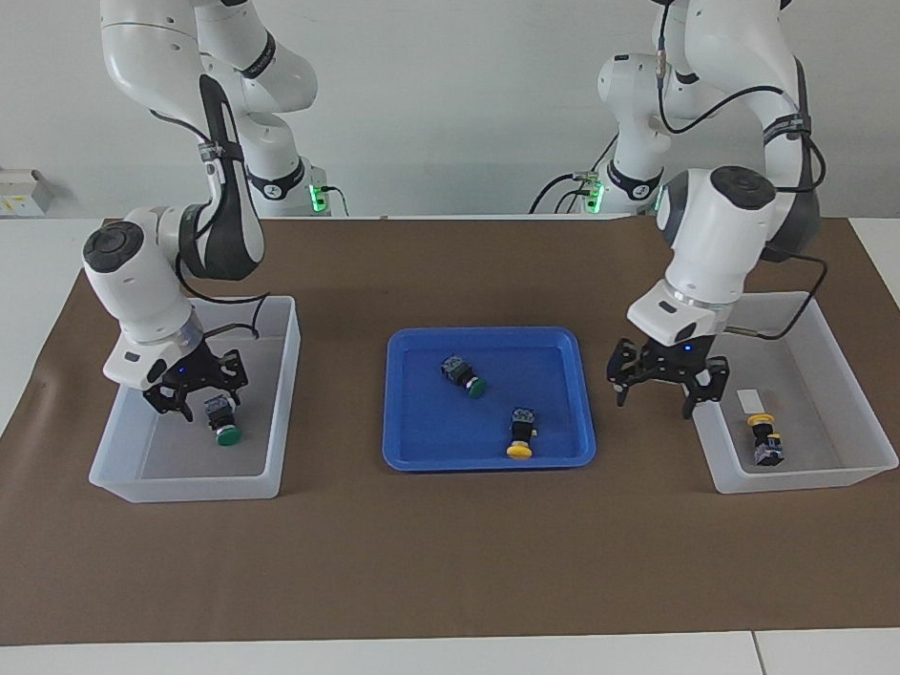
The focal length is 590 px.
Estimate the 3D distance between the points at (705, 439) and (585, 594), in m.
0.313
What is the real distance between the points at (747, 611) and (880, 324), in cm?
63.7
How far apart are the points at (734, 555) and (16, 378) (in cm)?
118.5
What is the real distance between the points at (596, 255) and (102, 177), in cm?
162.9
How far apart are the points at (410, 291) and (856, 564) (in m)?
0.836
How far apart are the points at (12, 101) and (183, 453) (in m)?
1.401
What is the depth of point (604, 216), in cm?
139.7
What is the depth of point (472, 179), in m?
1.961
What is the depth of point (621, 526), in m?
0.870
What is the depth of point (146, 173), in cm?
188.9
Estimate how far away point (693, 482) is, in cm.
91.0
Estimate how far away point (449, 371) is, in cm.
100.3
